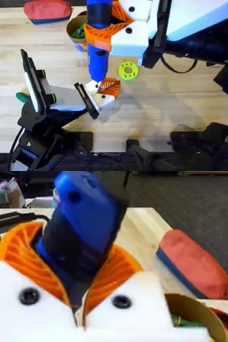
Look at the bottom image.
Query: How much jaw opening does the red pouch at <194, 265> require?
Options: 6.6 inches | 4.0 inches
Result: 4.0 inches
Query: Find which of the red pouch at <194, 265> and the bucket at <199, 318> lies farther from the camera.
Options: the red pouch | the bucket
Result: the red pouch
Query: What's the overall length of the red pouch at <194, 265>?
Options: 5.4 inches | 9.2 inches
Result: 9.2 inches
